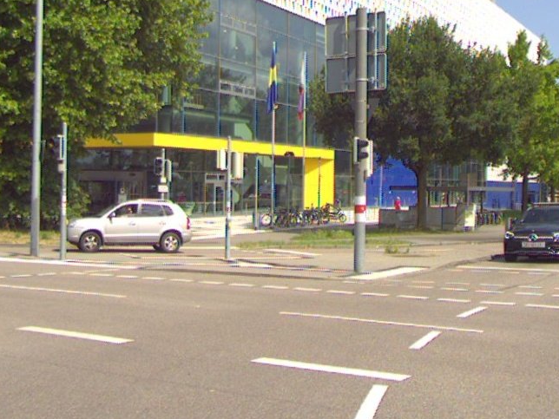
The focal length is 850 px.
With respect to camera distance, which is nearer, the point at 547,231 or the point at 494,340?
the point at 494,340

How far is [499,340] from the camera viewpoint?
30.1 ft

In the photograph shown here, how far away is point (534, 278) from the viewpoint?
17.1 metres

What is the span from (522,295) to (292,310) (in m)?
4.54

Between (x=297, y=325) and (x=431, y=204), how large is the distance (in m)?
41.8

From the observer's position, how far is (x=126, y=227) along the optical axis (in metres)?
27.7

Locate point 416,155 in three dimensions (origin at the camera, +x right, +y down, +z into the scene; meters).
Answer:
(7.29, -2.81, 46.37)

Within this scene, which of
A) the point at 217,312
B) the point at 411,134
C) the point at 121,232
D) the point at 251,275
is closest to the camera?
the point at 217,312

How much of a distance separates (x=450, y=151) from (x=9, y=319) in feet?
131

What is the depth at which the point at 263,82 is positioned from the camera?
159 feet

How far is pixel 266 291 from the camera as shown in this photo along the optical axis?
13.9 m

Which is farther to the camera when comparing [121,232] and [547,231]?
[121,232]

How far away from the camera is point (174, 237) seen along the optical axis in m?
28.3

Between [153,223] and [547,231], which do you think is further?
[153,223]

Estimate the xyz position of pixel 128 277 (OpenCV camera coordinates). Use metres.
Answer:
(-2.82, 1.20, 15.78)

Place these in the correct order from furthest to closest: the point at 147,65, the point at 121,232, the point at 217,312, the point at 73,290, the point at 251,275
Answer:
the point at 147,65 > the point at 121,232 > the point at 251,275 > the point at 73,290 > the point at 217,312

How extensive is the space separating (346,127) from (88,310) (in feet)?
108

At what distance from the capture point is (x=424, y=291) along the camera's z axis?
1430 cm

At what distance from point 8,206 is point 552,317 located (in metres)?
25.7

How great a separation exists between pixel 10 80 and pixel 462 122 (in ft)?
71.5

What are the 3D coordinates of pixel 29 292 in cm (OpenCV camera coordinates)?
(-376, 120, 1266)

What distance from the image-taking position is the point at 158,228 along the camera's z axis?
2808cm

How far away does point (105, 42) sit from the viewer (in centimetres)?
3078
